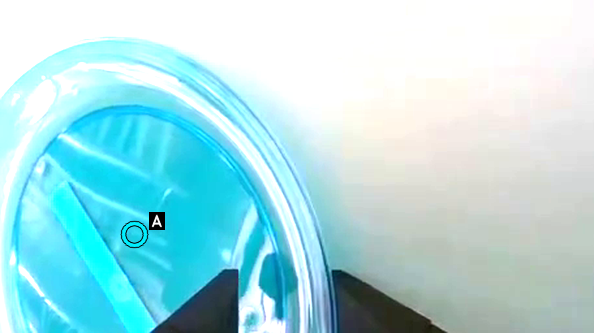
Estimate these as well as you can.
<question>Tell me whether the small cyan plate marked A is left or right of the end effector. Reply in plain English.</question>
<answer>The side of the gripper that the small cyan plate marked A is on is the left.</answer>
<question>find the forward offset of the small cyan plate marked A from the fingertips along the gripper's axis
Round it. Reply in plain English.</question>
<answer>The small cyan plate marked A lies ahead of the gripper tips, along the gripper axis, by 3 centimeters.</answer>
